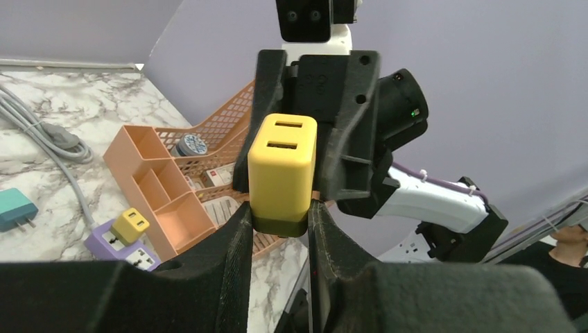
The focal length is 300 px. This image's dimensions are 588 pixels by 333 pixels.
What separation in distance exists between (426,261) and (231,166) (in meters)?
0.497

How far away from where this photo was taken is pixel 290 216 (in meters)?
0.131

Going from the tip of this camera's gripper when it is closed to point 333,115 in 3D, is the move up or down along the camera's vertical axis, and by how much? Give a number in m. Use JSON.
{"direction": "up", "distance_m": 0.057}

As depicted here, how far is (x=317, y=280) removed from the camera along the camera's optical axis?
0.302 feet

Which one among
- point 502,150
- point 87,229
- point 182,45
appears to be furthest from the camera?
point 182,45

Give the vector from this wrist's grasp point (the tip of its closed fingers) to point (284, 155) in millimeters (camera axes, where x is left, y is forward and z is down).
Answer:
(-3, -31, -24)

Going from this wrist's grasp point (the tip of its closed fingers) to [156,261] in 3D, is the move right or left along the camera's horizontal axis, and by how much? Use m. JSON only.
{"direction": "left", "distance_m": 0.219}

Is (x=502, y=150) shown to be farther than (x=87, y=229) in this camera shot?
Yes

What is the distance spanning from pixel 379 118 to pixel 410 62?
1.684 ft

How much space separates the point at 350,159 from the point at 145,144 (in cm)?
52.1

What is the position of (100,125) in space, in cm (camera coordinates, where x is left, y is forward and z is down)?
(40.8, 61.8, -9.2)

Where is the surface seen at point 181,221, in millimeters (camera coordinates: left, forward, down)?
(220, 572, 98)

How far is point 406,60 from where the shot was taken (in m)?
0.711

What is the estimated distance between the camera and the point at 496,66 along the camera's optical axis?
2.175 ft

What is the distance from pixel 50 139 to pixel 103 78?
0.938ft

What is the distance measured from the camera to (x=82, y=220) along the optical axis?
18.45 inches

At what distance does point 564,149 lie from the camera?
2.195 feet

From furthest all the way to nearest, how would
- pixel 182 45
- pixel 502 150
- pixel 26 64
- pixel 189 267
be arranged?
1. pixel 182 45
2. pixel 502 150
3. pixel 26 64
4. pixel 189 267

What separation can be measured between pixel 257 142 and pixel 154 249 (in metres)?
0.487

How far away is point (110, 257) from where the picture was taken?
0.441 metres

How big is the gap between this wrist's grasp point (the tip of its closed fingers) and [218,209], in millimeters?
546

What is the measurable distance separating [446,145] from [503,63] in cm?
21.2

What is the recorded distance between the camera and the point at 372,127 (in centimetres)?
20.7

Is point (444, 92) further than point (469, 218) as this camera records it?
Yes

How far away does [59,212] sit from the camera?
0.453 meters

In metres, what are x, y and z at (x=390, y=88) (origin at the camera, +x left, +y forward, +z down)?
(-0.087, 0.280, -0.077)
